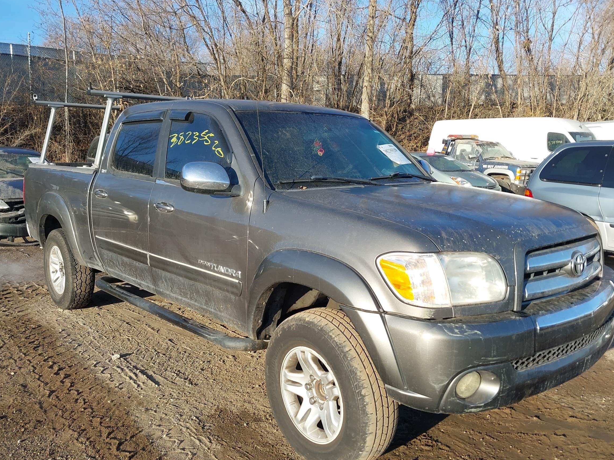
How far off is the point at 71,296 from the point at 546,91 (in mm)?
24446

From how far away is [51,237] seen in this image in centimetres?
539

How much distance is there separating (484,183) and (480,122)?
6.78 metres

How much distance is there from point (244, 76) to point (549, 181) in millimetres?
9501

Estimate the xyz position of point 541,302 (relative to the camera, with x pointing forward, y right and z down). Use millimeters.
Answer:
(2645, 1181, 364)

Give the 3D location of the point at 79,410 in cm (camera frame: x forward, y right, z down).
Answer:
(340, -147, 117)

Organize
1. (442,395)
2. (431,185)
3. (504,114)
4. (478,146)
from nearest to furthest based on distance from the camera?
1. (442,395)
2. (431,185)
3. (478,146)
4. (504,114)

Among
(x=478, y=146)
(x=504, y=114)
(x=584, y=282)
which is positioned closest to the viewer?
(x=584, y=282)

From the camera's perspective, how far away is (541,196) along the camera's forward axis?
26.3 feet

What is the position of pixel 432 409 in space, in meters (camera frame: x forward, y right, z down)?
(2.41, 0.58, 0.83)

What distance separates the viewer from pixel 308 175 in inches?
132

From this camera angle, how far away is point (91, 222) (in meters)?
4.65

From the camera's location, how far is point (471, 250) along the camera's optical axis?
247 cm

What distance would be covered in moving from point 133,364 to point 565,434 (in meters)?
3.11

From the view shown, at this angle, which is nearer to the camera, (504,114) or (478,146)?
(478,146)

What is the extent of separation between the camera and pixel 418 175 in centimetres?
395

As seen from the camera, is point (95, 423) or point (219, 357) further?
point (219, 357)

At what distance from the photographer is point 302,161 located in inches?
136

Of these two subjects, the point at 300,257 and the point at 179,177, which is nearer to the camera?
the point at 300,257

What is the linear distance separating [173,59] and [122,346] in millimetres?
12191

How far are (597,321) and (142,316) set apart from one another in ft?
13.5

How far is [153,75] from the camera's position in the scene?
15269mm

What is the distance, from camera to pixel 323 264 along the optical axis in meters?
2.64
